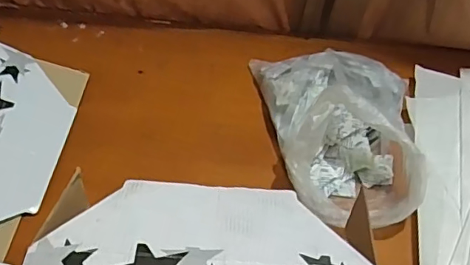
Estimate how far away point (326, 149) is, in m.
0.585
